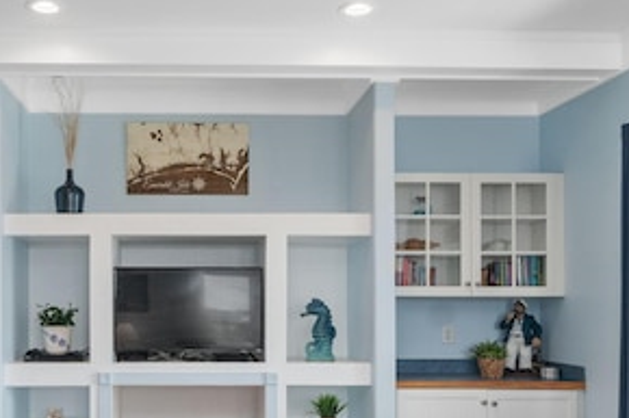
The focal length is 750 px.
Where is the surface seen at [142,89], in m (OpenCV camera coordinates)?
(-1.07, -0.73, 4.63)

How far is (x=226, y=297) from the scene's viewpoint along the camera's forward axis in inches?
169

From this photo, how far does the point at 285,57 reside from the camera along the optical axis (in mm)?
4014

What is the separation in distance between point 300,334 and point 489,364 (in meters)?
1.13

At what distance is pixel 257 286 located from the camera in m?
4.31

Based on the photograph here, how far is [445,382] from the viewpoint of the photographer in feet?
14.4

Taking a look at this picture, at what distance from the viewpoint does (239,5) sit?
3.63 meters

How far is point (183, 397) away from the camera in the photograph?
4.47 metres

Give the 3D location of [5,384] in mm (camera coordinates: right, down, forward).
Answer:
(-1693, 958, 3866)

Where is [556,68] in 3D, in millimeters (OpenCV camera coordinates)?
(1224, -709, 4250)

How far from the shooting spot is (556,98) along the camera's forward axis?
4.94 meters

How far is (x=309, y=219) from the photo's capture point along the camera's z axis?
14.0 ft

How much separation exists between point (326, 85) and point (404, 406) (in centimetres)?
194

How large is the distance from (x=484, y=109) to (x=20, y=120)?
2.93 metres

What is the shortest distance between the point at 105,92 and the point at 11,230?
108 centimetres

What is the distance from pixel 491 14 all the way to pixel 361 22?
61 cm

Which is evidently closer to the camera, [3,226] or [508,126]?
[3,226]

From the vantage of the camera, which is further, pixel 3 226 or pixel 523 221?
pixel 523 221

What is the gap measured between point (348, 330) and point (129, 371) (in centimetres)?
147

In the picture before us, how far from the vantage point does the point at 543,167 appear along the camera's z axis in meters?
5.10
